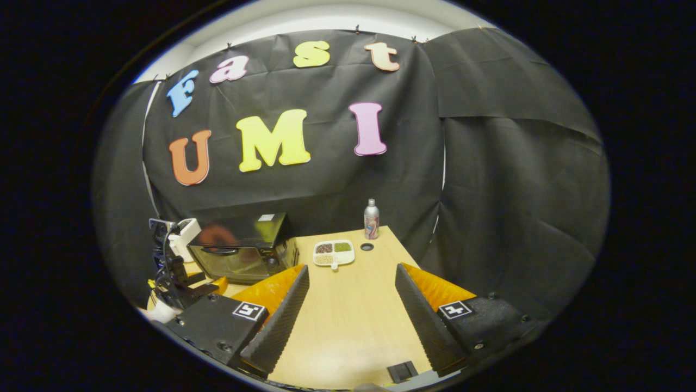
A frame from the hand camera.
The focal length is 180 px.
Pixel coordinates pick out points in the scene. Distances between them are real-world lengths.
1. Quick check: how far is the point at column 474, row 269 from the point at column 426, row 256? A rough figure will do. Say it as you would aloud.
four hundred thirty-nine millimetres
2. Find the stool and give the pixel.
not in frame
